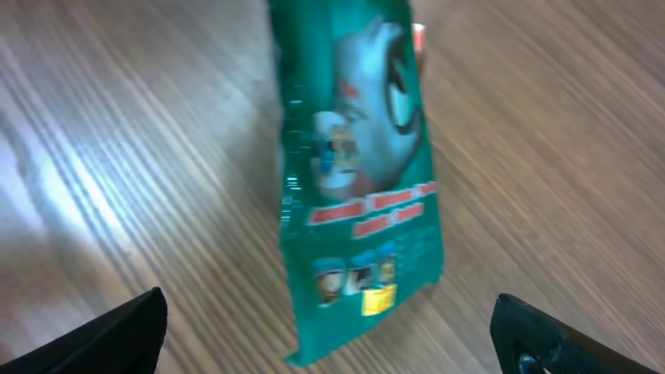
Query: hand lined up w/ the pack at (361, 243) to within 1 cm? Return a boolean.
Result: False
